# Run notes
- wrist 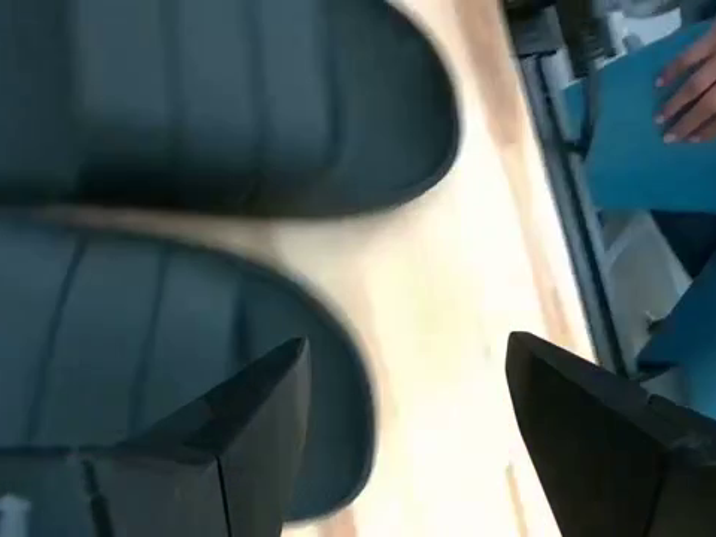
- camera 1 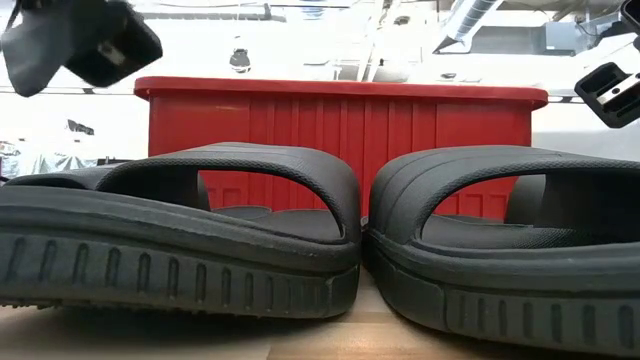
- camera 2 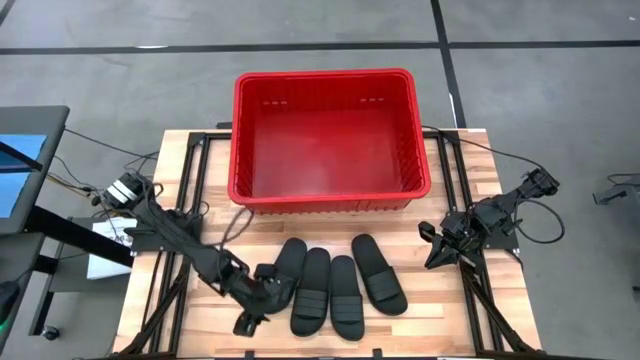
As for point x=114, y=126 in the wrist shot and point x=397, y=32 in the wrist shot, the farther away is point x=397, y=32 in the wrist shot.
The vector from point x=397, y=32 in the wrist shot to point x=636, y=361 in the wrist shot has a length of 19.2 centimetres.
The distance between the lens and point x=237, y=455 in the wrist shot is 6.3 centimetres.
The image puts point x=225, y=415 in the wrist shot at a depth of 6.8 centimetres.
